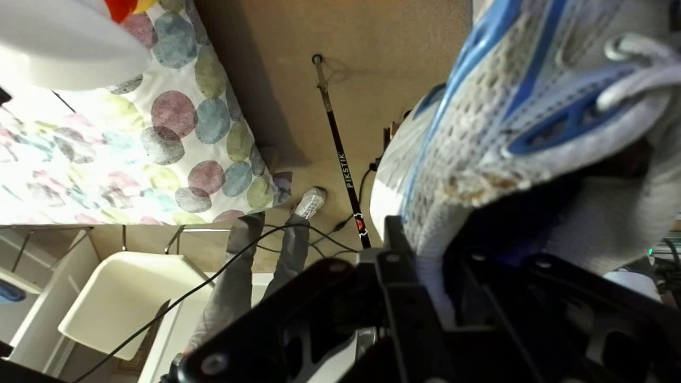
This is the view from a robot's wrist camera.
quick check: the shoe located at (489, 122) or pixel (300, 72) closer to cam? the shoe located at (489, 122)
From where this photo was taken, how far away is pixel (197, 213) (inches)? approximately 56.4 in
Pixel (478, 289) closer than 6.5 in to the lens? yes
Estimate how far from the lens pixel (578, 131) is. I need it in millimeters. approximately 99 mm
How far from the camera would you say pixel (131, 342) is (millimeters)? approximately 1958 mm
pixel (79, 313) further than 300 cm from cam no
